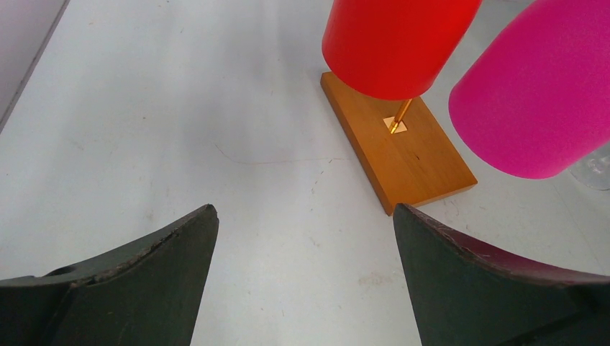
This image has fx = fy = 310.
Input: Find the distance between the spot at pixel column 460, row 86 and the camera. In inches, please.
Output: About 7.7 in.
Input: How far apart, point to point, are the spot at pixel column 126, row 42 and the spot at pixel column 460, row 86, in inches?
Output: It's about 17.3 in.
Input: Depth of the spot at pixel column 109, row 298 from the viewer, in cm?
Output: Maybe 7.0 cm.
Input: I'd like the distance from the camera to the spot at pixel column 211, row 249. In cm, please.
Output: The spot at pixel column 211, row 249 sits about 14.4 cm away.
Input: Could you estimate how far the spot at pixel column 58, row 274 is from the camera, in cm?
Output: Close to 7.5 cm.
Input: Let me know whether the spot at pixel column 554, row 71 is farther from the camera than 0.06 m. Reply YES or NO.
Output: YES
